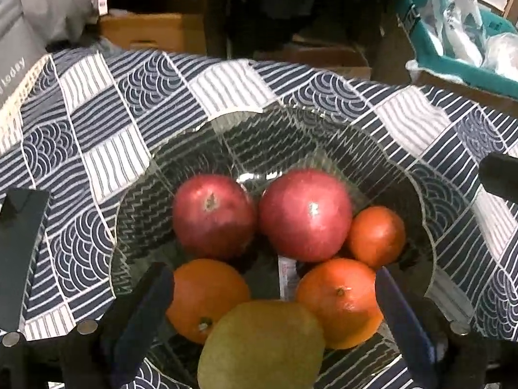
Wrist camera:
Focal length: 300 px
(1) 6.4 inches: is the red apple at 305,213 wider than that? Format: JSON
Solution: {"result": false}
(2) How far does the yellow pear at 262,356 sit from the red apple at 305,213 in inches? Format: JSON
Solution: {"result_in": 3.7}
